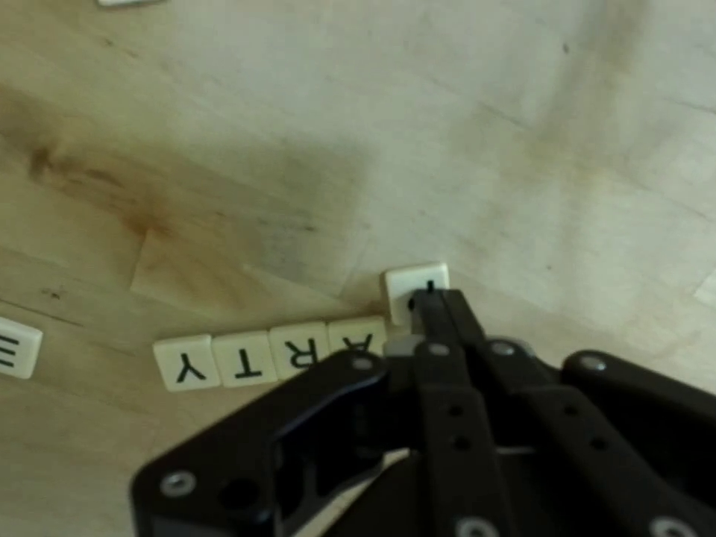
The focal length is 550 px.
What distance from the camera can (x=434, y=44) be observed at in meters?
0.14

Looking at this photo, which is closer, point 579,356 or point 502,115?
point 579,356

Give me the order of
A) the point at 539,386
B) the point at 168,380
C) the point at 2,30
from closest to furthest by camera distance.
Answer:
the point at 539,386
the point at 2,30
the point at 168,380

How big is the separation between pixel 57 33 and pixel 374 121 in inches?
3.23

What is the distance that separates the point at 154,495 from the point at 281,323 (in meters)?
0.10

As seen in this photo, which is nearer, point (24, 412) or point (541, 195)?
point (541, 195)

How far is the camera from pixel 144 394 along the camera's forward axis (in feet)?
0.61

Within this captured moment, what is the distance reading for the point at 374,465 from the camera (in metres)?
0.12

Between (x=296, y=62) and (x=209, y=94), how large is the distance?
0.079 feet

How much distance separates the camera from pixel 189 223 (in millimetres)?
158

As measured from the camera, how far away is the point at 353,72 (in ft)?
0.47

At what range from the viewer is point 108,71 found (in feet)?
0.45

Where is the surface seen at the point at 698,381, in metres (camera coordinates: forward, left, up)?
(0.197, -0.119, -0.040)

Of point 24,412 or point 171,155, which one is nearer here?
point 171,155

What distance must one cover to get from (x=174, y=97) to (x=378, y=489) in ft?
0.36

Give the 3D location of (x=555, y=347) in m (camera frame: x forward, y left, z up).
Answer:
(0.187, -0.066, -0.027)

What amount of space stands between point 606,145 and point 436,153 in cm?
4.7

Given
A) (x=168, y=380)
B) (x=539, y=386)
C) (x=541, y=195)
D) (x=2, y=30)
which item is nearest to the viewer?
(x=539, y=386)

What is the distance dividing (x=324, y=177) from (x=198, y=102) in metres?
0.04

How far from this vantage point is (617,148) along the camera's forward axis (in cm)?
15.6

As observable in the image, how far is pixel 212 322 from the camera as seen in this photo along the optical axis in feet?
0.57

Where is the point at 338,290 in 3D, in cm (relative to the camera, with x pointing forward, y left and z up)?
(17.1, 0.6, -0.7)

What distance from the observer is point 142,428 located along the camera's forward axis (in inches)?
7.54
